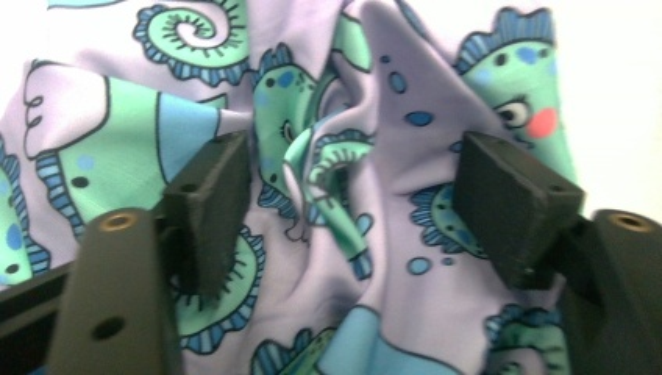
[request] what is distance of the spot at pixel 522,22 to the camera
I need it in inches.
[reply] 3.1 in
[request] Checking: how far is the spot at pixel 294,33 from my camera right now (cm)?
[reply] 8.2 cm
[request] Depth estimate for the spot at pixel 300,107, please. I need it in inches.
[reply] 3.3 in
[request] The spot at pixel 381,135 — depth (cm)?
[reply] 9.6 cm
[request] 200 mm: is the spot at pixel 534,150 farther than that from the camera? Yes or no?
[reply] No
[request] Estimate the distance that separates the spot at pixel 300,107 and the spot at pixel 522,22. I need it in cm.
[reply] 5.5 cm
